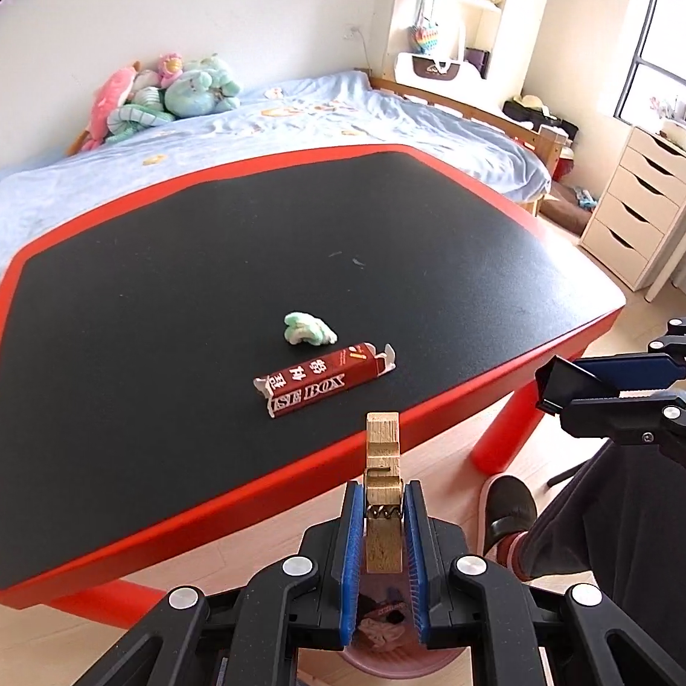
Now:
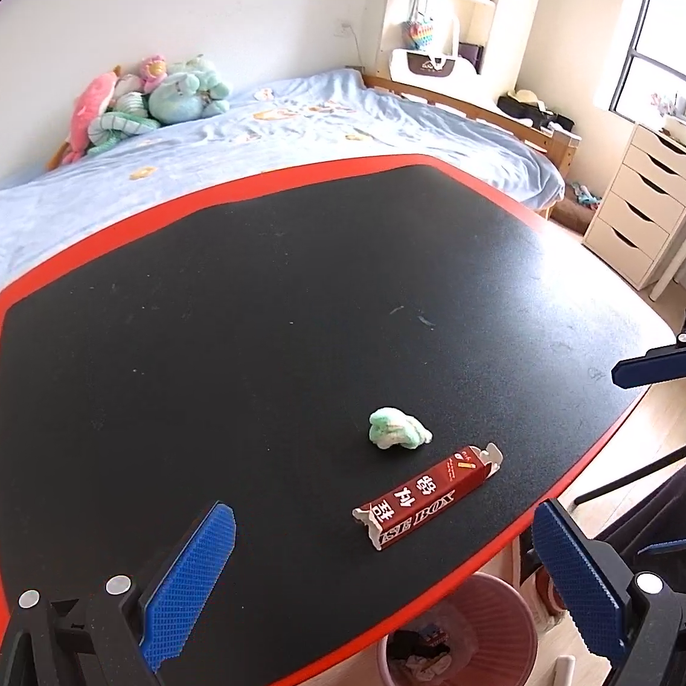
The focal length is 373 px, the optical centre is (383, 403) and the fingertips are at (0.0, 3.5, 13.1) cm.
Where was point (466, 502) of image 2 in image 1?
[358, 390]
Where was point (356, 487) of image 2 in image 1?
[265, 369]
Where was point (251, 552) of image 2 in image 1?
[164, 410]
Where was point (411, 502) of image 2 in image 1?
[302, 377]
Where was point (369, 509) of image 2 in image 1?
[266, 379]
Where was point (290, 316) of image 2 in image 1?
[247, 258]
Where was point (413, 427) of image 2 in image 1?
[319, 327]
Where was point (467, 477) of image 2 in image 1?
[357, 365]
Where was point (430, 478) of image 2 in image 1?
[323, 362]
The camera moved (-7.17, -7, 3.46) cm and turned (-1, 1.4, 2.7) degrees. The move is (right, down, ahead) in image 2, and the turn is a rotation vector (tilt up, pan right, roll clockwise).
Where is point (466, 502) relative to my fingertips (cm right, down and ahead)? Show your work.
Match in image 1: (358, 390)
Lens distortion: small
With the camera's turn undone = (358, 390) rotated by (1, -1.4, -2.7) degrees = (348, 385)
Shift in x = 348 - 466 = -118 px
Pixels from centre = 348 - 383 = -35 px
Depth = (focal length · move right - pixels from centre · move ahead) / shift = (373 · (-7.17) - (-35) · 3.46) / (-118) = (-2674.41 - (-121.1)) / (-118) = -2553.31 / (-118) = 21.6 cm
Right of the camera ≈ 5.0 cm
Down from the camera ≈ 6.0 cm
From the fingertips = (right, down, depth) - fingertips = (5.0, 6.0, 21.6) - (0.0, 3.5, 13.1) = (5.0, 2.5, 8.5) cm
Would closing now pinch that exact spot? no
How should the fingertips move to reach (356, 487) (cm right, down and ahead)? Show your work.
Match in image 1: (265, 369)
Lens distortion: small
With the camera's turn undone = (265, 369) rotated by (1, -1.4, -2.7) degrees = (253, 368)
Shift in y = 368 - 487 = -119 px
Pixels from centre = 368 - 403 = -35 px
Depth = (focal length · move down - pixels from centre · move ahead) / shift = (373 · (-7) - (-35) · 3.46) / (-119) = (-2611 - (-121.1)) / (-119) = -2489.9 / (-119) = 20.9 cm
Right of the camera = (x - centre x) · depth / focal length = (356 - 383) · 20.9 / 373 = -1.5 cm
Down from the camera = (y - centre y) · depth / focal length = (487 - 403) · 20.9 / 373 = 4.7 cm
From the fingertips = (right, down, depth) - fingertips = (-1.5, 4.7, 20.9) - (0.0, 3.5, 13.1) = (-1.5, 1.2, 7.8) cm
Would closing now pinch that exact spot? no
